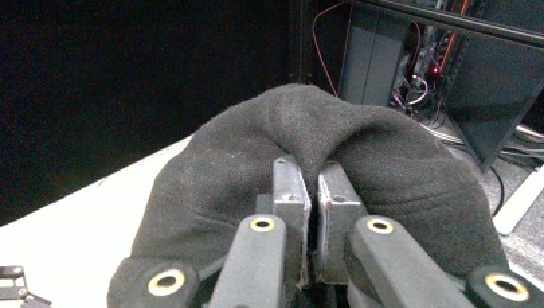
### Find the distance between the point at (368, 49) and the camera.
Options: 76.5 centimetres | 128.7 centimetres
128.7 centimetres

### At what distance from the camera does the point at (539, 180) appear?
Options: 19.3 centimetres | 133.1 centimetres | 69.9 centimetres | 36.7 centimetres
133.1 centimetres

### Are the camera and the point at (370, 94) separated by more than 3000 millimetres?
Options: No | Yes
No

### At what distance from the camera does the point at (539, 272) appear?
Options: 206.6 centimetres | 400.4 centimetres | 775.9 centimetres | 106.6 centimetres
106.6 centimetres

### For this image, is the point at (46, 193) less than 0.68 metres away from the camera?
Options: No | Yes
No

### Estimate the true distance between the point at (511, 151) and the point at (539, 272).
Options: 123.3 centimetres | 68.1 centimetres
68.1 centimetres

